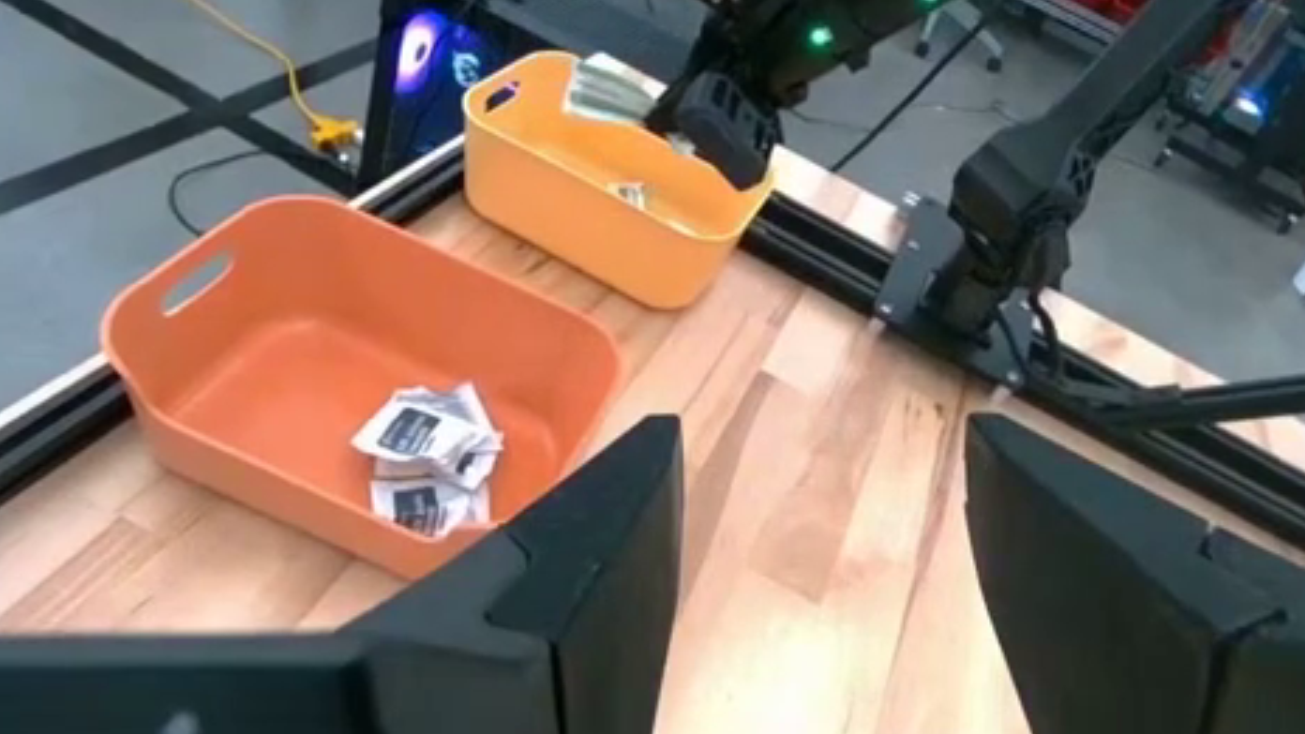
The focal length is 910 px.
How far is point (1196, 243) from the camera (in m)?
3.236
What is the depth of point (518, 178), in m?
0.586
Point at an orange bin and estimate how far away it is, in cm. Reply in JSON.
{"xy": [305, 313], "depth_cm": 49.1}
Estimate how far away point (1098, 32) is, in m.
3.871
